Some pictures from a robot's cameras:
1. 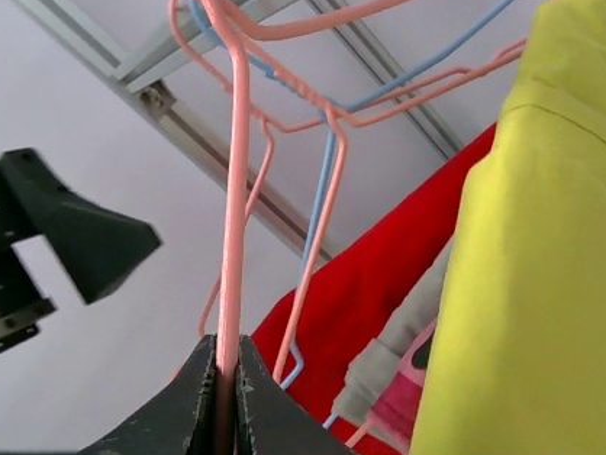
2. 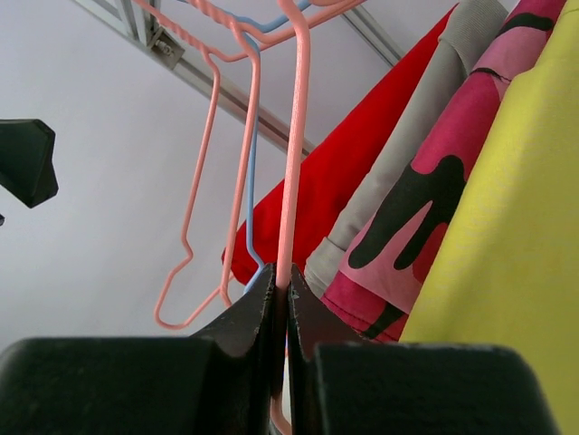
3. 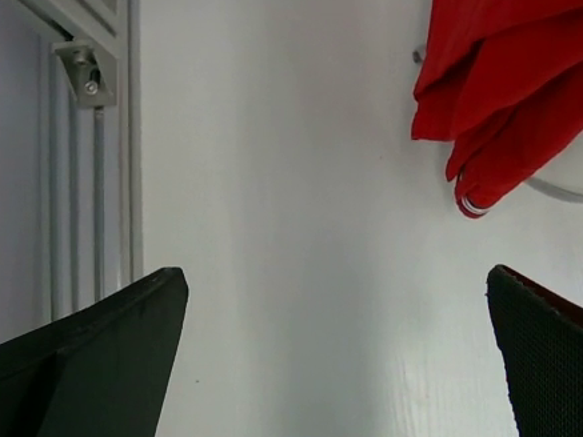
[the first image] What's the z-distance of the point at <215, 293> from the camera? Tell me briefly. 79.5 centimetres, roughly.
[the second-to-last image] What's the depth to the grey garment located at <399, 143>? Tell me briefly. Depth: 24.2 centimetres.
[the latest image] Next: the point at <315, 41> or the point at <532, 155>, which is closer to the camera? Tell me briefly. That's the point at <532, 155>.
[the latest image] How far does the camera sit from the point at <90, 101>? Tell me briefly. Around 45.6 centimetres.
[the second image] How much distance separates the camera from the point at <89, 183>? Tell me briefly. 61.5 centimetres.
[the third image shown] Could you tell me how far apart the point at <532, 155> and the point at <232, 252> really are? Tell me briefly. Best guess: 26.7 centimetres.
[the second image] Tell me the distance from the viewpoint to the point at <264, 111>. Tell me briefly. The point at <264, 111> sits about 57.7 centimetres away.
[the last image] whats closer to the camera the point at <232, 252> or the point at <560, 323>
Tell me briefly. The point at <560, 323> is closest.
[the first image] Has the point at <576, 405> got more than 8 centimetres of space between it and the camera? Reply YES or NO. YES.
